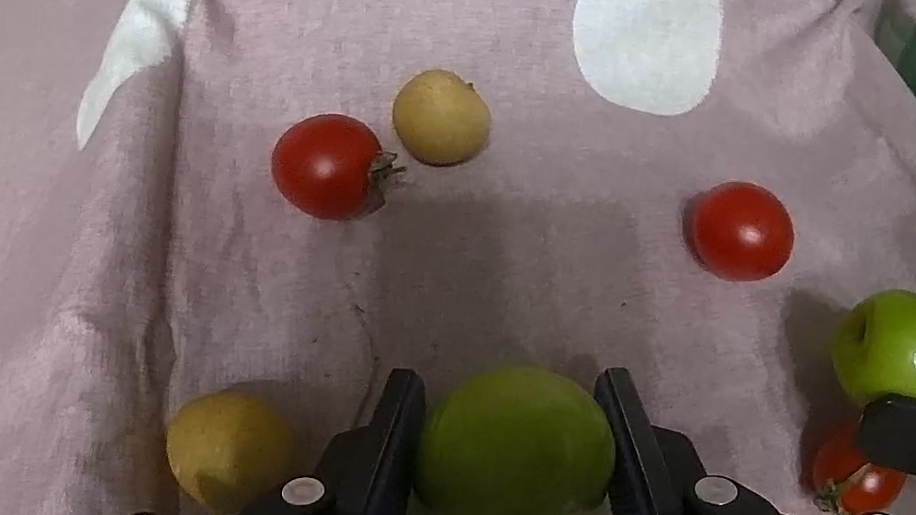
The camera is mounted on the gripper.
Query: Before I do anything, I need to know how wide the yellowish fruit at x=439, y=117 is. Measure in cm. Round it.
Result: 3 cm
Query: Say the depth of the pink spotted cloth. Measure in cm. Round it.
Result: 12 cm
